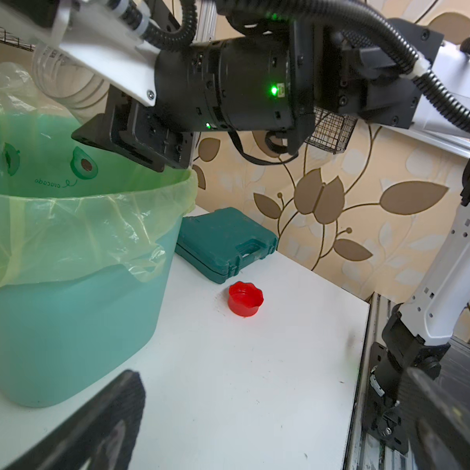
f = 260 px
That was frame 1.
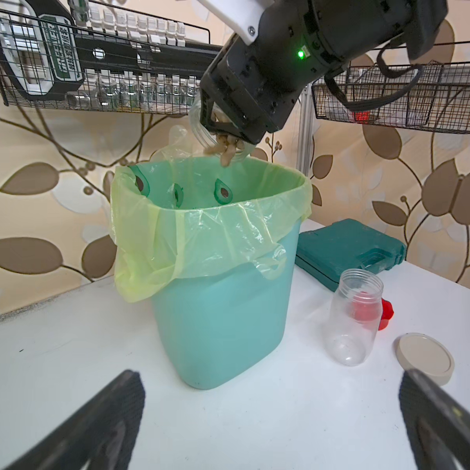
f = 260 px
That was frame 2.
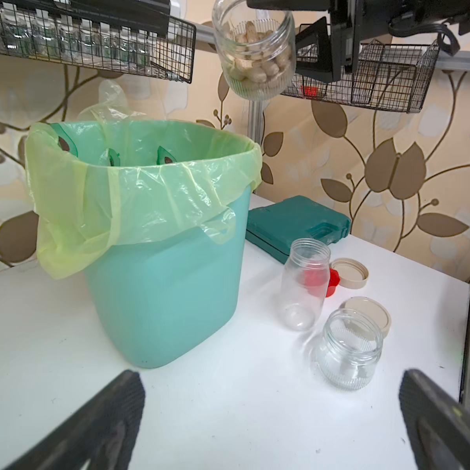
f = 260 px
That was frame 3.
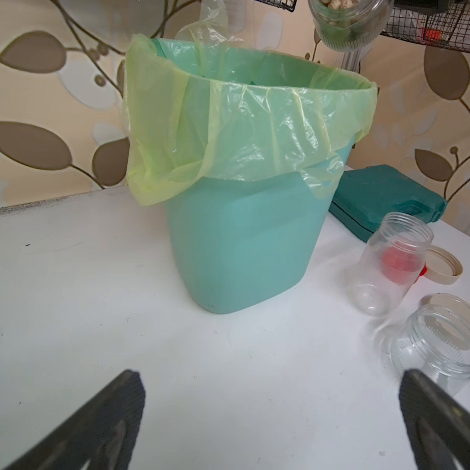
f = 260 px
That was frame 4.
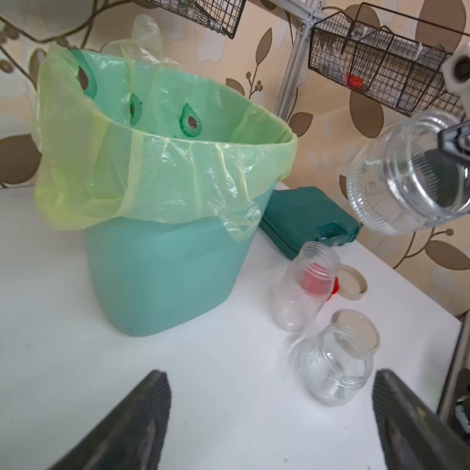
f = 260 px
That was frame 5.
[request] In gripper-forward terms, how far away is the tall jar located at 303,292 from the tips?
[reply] Estimated 9.4 inches.
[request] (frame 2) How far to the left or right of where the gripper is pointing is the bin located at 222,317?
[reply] Probably 2.3 inches left.
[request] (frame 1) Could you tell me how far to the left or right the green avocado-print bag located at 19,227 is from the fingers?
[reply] For the green avocado-print bag located at 19,227: 6.9 inches left.
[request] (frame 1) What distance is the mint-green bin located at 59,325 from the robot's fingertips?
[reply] The fingertips are 9.9 inches from the mint-green bin located at 59,325.
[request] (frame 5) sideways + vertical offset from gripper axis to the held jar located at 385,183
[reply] Approximately 3.3 inches right and 1.2 inches up.
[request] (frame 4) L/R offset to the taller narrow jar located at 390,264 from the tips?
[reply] Just about 5.9 inches right.
